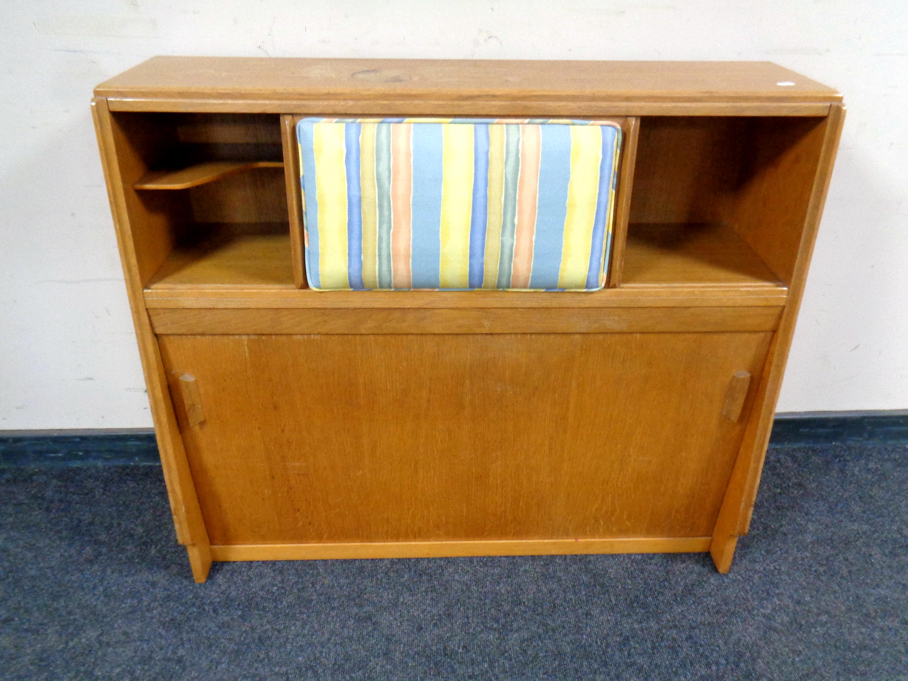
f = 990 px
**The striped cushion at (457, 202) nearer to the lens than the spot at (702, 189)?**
Yes.

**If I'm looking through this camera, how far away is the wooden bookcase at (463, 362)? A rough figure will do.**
I'd say 184cm.

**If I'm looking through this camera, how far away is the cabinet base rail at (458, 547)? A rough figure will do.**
Somewhere near 206cm.

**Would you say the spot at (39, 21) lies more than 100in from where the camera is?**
No.

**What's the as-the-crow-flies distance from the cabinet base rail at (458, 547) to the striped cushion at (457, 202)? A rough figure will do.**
Close to 78cm.

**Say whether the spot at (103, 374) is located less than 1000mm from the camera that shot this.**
No.

